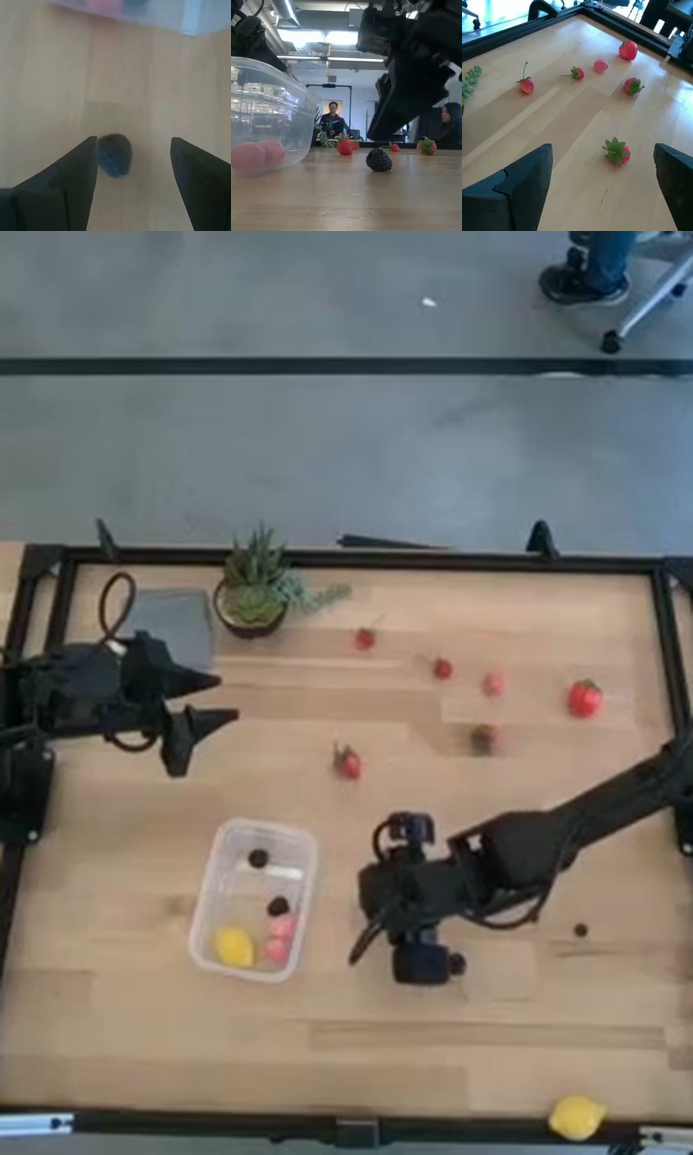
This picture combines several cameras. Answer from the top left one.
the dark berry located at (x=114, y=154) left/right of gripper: left
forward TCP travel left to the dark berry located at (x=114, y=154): 0.021 m
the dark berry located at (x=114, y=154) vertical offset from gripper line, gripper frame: down 0.014 m
